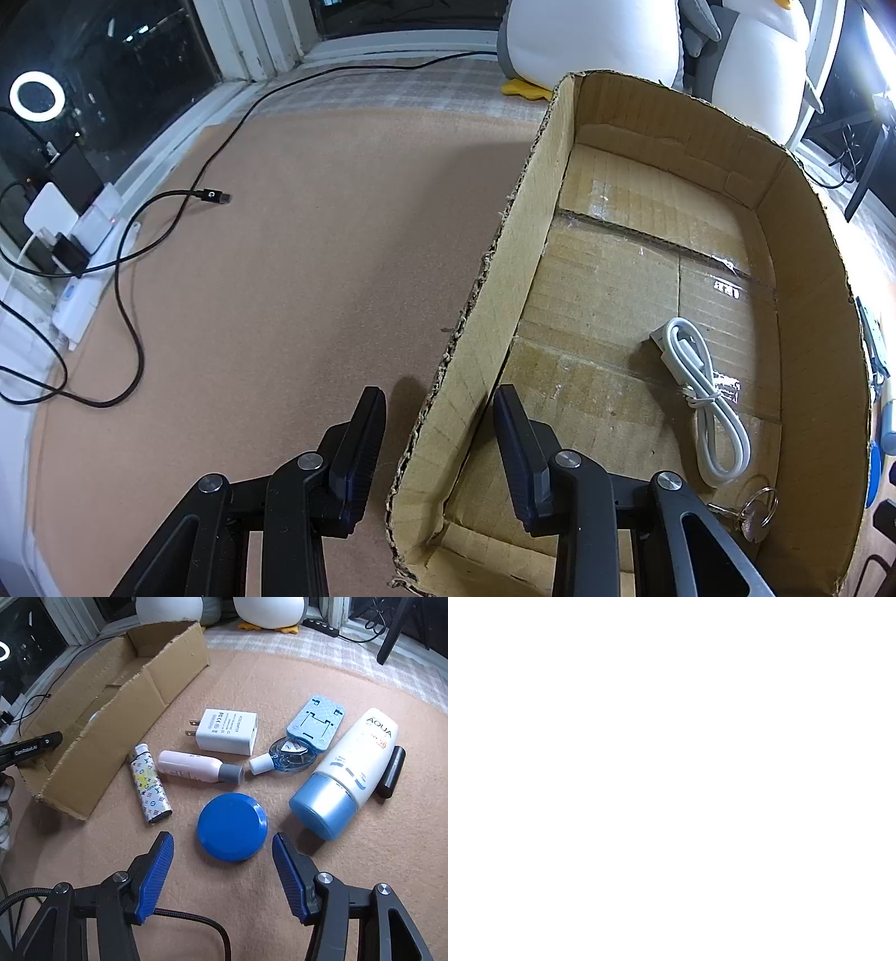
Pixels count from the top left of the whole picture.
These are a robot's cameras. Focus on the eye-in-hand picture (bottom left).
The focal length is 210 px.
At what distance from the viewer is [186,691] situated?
238 millimetres

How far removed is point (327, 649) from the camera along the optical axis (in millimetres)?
248

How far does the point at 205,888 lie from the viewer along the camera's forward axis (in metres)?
0.140

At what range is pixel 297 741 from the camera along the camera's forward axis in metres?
0.160

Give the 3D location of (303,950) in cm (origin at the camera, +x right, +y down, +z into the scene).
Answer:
(5.7, 12.1, 10.5)

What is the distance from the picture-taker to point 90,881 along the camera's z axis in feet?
0.502

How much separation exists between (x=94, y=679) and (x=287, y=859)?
0.351 m

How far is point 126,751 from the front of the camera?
0.197 metres

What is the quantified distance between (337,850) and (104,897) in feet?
0.488

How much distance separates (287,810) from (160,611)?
376 mm

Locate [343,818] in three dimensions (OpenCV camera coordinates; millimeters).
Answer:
(78, 25, 121)

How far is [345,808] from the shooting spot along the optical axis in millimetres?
122

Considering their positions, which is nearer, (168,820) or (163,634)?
(168,820)

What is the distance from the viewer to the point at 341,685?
207mm

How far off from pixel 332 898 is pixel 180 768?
5.57 inches

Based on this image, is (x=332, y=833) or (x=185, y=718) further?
(x=185, y=718)

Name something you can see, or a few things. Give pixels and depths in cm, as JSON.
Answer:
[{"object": "round blue case", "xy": [232, 826], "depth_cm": 14.4}, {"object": "patterned lighter", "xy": [149, 787], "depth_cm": 17.4}, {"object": "white charger", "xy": [229, 732], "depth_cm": 16.9}, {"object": "eye-drop bottle", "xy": [281, 757], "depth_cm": 16.1}, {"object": "blue stand", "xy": [317, 721], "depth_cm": 16.7}, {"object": "sunscreen tube", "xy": [344, 776], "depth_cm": 12.8}]

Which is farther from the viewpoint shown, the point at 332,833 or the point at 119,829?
the point at 119,829
